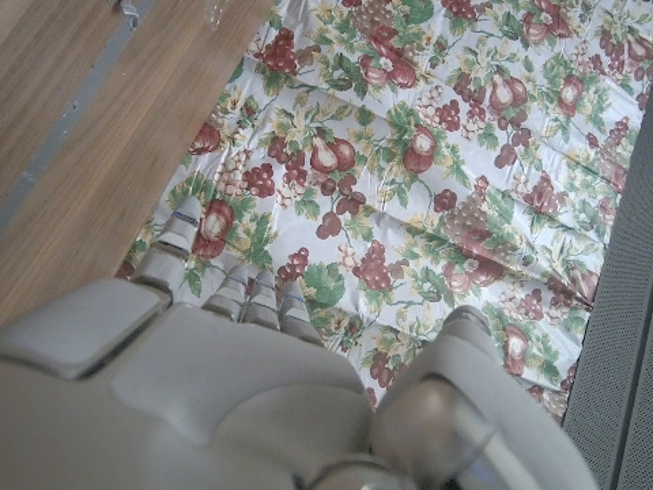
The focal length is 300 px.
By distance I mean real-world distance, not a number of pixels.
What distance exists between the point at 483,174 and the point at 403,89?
0.235m

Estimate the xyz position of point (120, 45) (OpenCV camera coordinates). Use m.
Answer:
(-0.184, -0.164, 0.269)

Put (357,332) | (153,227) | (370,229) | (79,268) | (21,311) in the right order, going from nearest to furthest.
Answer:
1. (21,311)
2. (79,268)
3. (153,227)
4. (357,332)
5. (370,229)

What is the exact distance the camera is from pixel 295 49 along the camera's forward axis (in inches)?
22.98

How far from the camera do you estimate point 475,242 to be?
2.050 ft

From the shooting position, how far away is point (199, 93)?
1.510ft

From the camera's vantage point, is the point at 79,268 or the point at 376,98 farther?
the point at 376,98

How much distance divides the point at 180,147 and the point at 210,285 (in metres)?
0.213

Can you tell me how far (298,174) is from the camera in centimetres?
56.3

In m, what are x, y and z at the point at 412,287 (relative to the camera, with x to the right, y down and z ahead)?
(0.170, 0.079, 0.602)

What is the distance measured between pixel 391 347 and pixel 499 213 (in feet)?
1.129

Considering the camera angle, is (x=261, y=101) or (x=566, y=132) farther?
(x=566, y=132)

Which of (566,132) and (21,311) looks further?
(566,132)

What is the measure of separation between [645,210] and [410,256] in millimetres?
1215

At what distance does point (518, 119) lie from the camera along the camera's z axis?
2.238 feet

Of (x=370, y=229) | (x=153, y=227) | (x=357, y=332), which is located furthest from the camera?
(x=370, y=229)

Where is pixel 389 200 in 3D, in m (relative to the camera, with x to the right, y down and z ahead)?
(0.123, -0.079, 0.599)

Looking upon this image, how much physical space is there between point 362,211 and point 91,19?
1.474 feet

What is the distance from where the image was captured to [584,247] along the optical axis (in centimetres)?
69.2

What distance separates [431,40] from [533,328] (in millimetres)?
600

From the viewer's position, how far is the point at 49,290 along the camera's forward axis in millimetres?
329

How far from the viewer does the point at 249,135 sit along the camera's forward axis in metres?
0.554

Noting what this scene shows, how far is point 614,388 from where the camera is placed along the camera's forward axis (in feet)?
3.728
